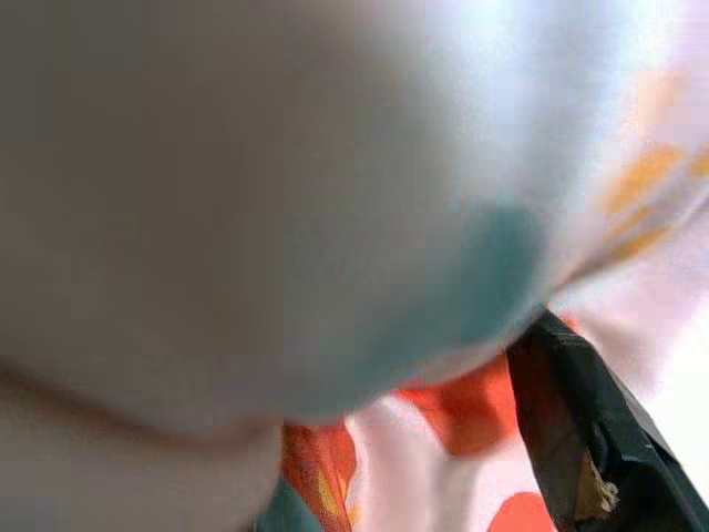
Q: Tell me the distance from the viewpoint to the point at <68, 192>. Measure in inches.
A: I'd estimate 4.0 inches.
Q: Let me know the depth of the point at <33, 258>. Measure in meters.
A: Close to 0.101 meters.
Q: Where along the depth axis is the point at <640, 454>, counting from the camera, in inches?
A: It's roughly 2.5 inches from the lens.
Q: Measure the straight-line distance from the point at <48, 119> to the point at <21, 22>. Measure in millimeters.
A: roughly 24 millimeters
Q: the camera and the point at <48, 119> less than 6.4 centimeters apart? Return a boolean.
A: false
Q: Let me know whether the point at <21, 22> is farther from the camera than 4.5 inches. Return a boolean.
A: false
